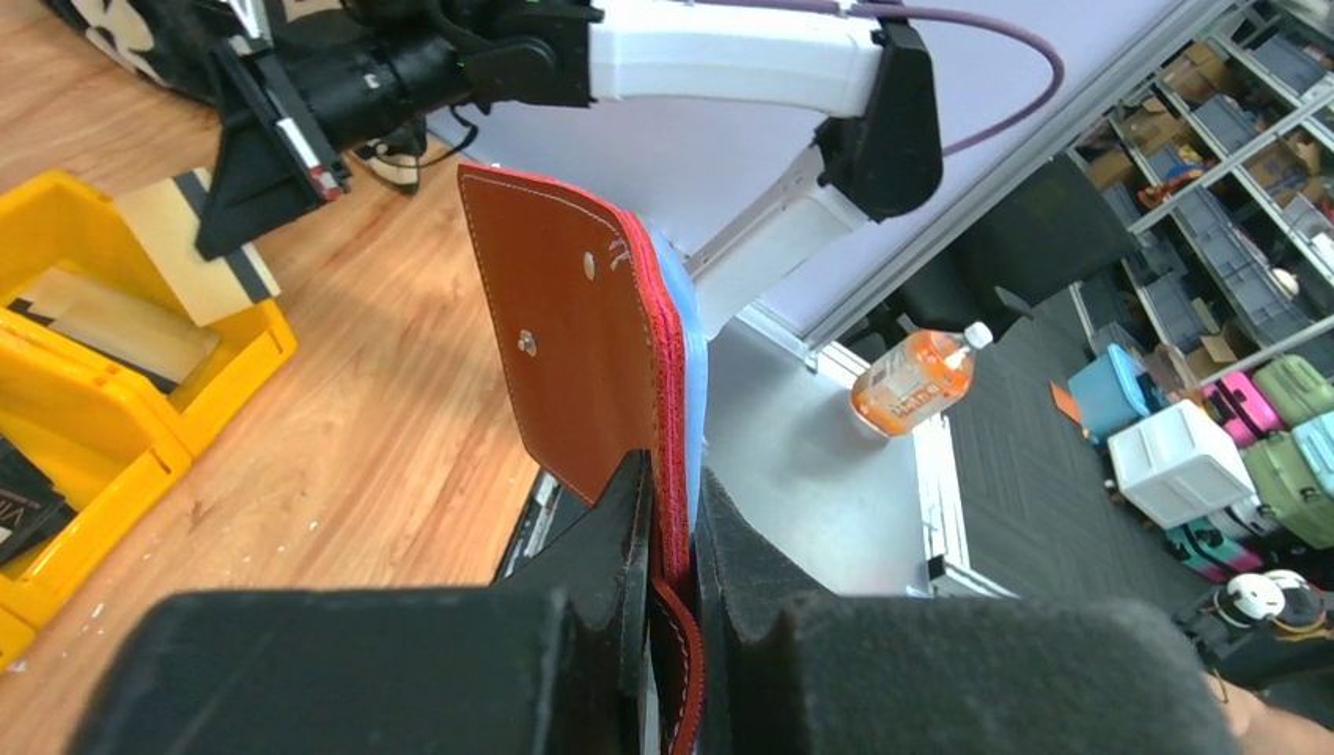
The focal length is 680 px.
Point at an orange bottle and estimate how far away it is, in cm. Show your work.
Pixel: (910, 383)
Edge pixels: (862, 421), (988, 327)
Span in the image = √((988 - 862)² + (421 - 327)²) = 157 px
Real span ≈ 20.7 cm
Depth = focal length × real span / span in the image = 680 × 20.7 / 157 = 89.7 cm
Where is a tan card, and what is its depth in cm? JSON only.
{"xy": [189, 258], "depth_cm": 41.0}
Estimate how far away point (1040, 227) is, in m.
2.46
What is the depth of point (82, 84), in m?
0.58
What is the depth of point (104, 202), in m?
0.46
